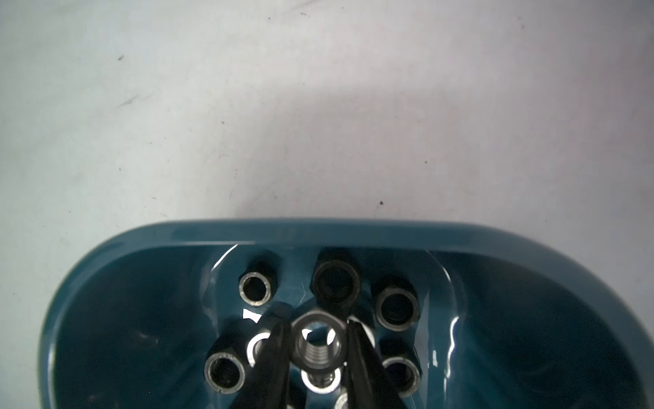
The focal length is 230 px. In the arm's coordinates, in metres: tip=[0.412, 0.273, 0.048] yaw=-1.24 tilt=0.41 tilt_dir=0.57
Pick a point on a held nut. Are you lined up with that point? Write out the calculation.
Held nut: pixel (318, 342)
Where the gripper would land: (323, 335)
Offset right in the image ≈ -0.002 m
Offset up in the image ≈ -0.005 m
Image right, in the arm's axes = (cos(yaw), sin(yaw)) = (cos(-1.24), sin(-1.24)) = (0.325, -0.946)
Image up, in the arm's axes = (-sin(yaw), cos(yaw)) = (0.946, 0.325)
Move = offset right × image right + offset up × image up = -0.002 × (0.325, -0.946) + (-0.005) × (0.946, 0.325) = (-0.005, 0.000) m
Target = tip + move = (0.412, 0.273) + (-0.005, 0.000) = (0.407, 0.273) m
Distance to move = √((-0.005)² + 0.000²) = 0.005 m
Lined up (within 0.02 m)? 0.005 < 0.02, so yes
